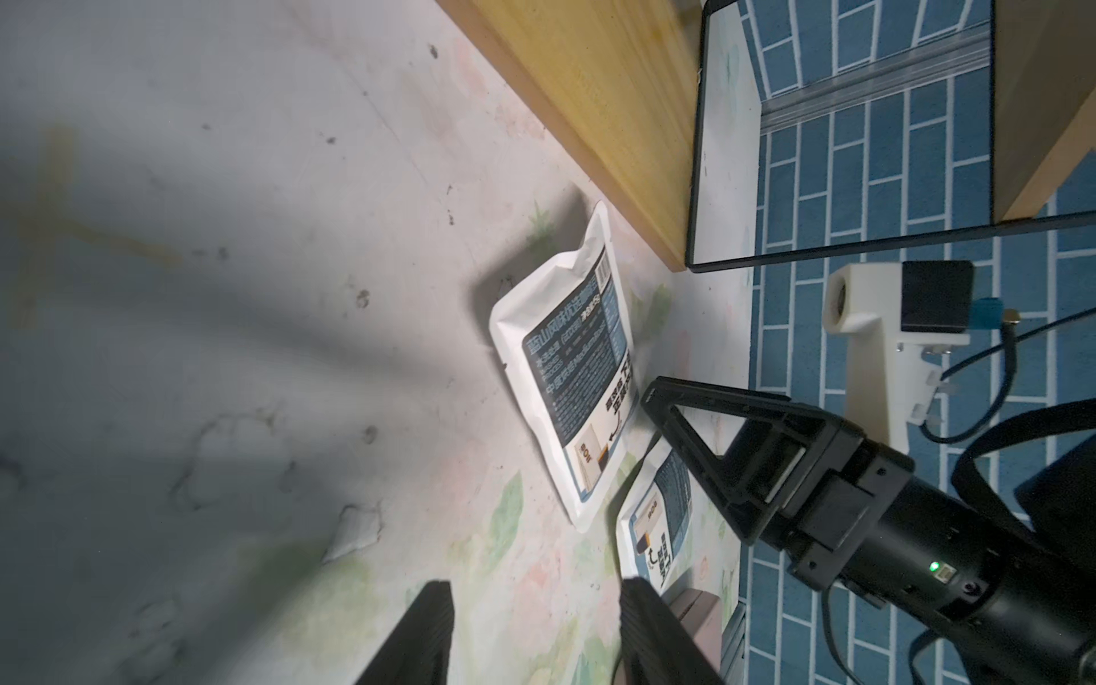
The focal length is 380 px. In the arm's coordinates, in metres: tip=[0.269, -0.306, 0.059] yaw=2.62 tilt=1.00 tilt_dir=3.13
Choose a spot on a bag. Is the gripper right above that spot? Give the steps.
Bag: at (561, 329)
Where the gripper would land: (423, 534)
Error right in the image ~ 0.056 m
Error up in the image ~ 0.061 m
Image right, in the arm's axes = (cos(yaw), sin(yaw)) = (cos(2.62), sin(2.62)) = (-0.867, 0.498)
Image up, in the arm's axes = (-sin(yaw), cos(yaw)) = (-0.498, -0.867)
Move = error right * image right + error up * image up = 0.056 * (-0.867, 0.498) + 0.061 * (-0.498, -0.867) = (-0.079, -0.025) m
Goal = tip + move = (0.269, -0.306) + (-0.079, -0.025) = (0.190, -0.331) m
Length of the move = sqrt((-0.079)**2 + (-0.025)**2) = 0.083 m
Lined up (within 0.02 m)? 0.083 >= 0.02, so no
